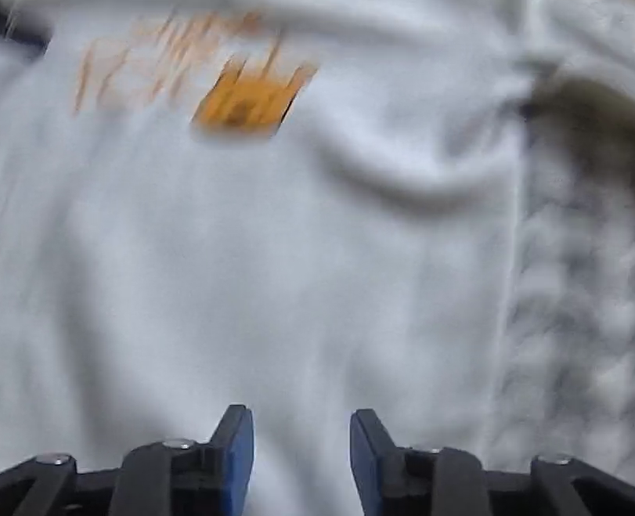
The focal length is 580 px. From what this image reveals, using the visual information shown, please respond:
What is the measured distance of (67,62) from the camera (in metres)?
0.305

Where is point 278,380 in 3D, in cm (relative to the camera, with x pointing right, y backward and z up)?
(-1.3, -19.3, -4.1)

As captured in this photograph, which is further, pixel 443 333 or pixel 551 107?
pixel 551 107

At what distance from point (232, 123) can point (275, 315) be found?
10.6 cm

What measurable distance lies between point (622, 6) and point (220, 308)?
369 millimetres

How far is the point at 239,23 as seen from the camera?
31.9 centimetres

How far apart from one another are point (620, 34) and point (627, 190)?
0.484 feet

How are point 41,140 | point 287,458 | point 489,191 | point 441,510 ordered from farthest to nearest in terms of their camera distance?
point 41,140, point 489,191, point 287,458, point 441,510

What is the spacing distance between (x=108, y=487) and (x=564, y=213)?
0.712ft

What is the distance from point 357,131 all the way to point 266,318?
101mm

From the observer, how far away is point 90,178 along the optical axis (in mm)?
249

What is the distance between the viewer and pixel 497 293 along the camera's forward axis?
21.1 cm

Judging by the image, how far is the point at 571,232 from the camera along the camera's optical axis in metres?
0.232

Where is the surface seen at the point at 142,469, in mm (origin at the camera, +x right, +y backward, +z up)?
(-27, -83, -33)

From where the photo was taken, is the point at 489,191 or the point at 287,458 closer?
the point at 287,458

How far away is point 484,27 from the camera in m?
0.303

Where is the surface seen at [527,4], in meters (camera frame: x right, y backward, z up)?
(0.125, -0.307, 0.151)

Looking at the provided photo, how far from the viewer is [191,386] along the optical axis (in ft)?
0.629

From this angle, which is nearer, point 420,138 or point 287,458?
point 287,458

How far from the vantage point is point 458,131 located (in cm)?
25.8

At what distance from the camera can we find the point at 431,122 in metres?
0.263

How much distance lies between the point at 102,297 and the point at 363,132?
0.439ft

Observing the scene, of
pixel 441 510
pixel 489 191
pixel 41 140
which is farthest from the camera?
pixel 41 140
